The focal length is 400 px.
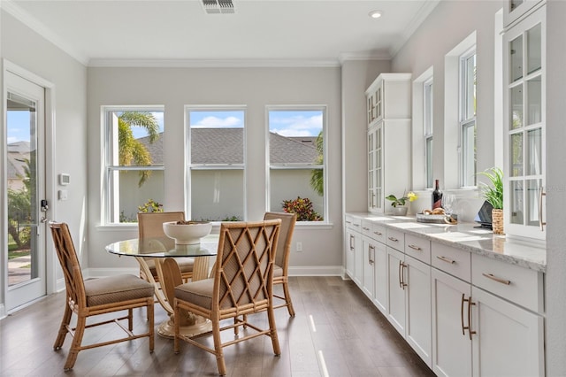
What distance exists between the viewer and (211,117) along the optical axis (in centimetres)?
529

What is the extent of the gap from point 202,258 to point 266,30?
2.50m

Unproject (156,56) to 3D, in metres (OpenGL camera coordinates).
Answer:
(-1.59, 1.66, -5.00)

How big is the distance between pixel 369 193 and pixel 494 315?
3.39 m

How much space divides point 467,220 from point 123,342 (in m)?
2.70

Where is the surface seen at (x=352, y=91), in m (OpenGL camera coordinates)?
(0.87, 1.22, -5.02)

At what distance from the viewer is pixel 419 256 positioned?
240 cm

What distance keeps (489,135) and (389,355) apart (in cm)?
164

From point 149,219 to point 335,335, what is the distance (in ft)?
6.89

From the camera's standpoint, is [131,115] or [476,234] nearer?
[476,234]

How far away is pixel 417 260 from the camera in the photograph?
2428 mm

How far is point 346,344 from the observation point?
9.39ft

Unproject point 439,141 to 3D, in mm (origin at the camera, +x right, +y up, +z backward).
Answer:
(1390, 421, -3557)

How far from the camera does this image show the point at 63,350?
2.78m

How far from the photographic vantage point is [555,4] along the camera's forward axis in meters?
1.35

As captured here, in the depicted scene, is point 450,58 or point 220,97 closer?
point 450,58

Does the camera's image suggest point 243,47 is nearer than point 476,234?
No

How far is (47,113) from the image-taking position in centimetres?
429

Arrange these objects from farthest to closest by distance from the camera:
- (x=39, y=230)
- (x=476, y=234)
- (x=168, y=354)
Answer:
(x=39, y=230)
(x=168, y=354)
(x=476, y=234)

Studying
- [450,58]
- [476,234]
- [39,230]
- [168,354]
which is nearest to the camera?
[476,234]

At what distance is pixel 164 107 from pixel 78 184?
1438 mm

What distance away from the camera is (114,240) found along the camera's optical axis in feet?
16.9

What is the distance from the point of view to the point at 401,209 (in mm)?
4133
